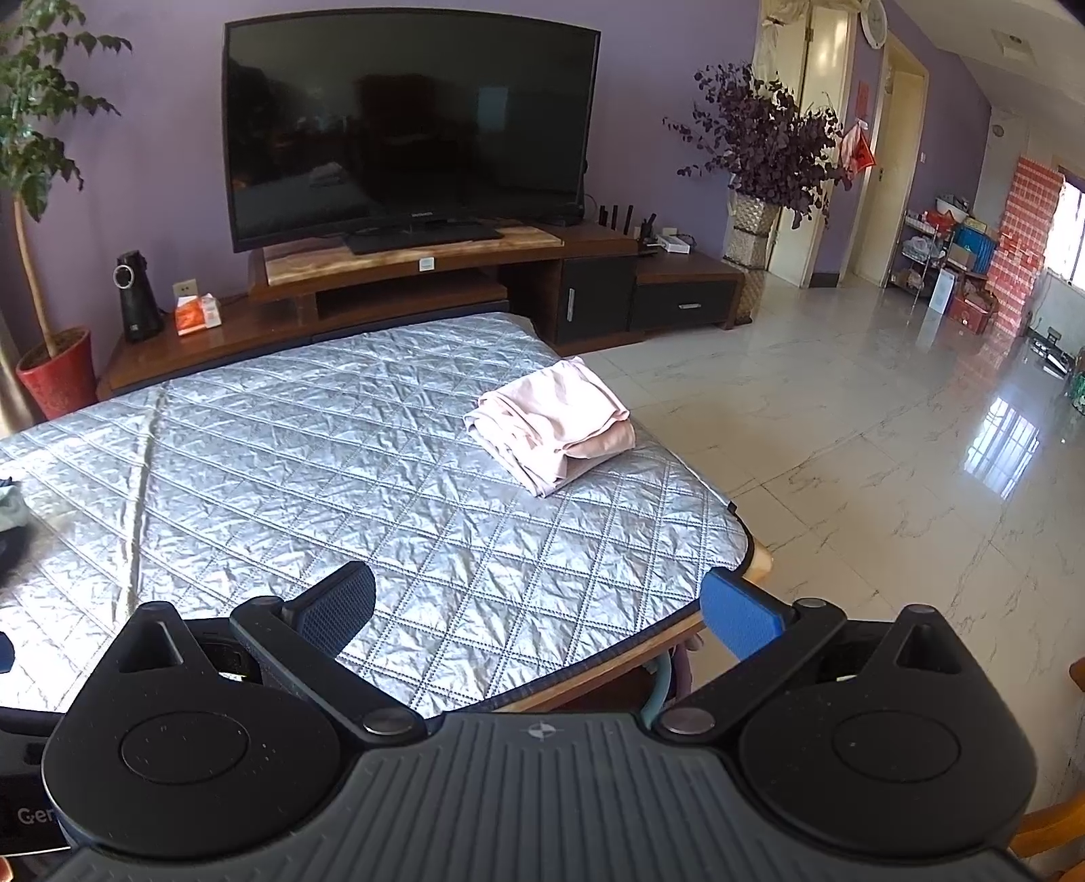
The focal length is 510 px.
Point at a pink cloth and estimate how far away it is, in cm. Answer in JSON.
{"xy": [551, 424], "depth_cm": 56.8}
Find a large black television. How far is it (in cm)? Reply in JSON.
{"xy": [363, 121], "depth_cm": 106.6}
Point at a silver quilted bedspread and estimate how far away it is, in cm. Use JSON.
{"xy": [216, 488], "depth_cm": 51.7}
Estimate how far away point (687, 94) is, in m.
1.677
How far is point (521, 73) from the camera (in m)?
1.173
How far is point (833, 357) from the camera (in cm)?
202.4
